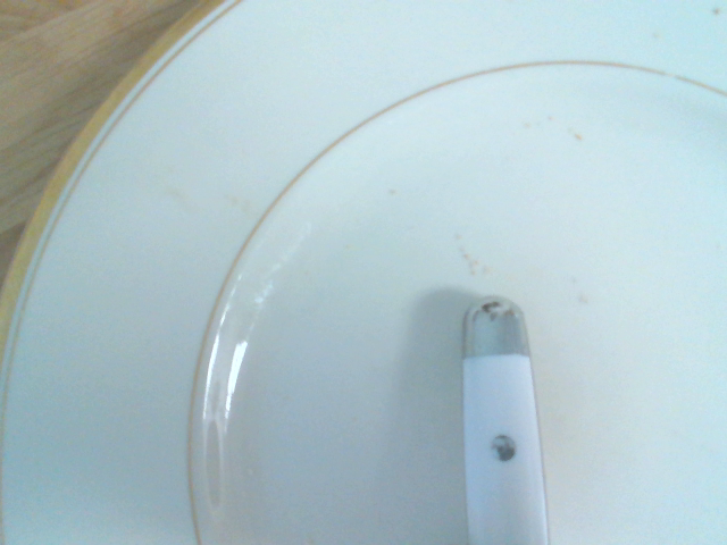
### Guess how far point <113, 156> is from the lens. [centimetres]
Approx. 15.5 centimetres

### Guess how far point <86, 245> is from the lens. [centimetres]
Approx. 15.4 centimetres

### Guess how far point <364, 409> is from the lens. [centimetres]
Approx. 16.1 centimetres

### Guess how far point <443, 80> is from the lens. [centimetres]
Approx. 15.9 centimetres

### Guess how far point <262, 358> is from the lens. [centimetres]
Approx. 16.3 centimetres

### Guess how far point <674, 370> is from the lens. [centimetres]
Approx. 16.1 centimetres

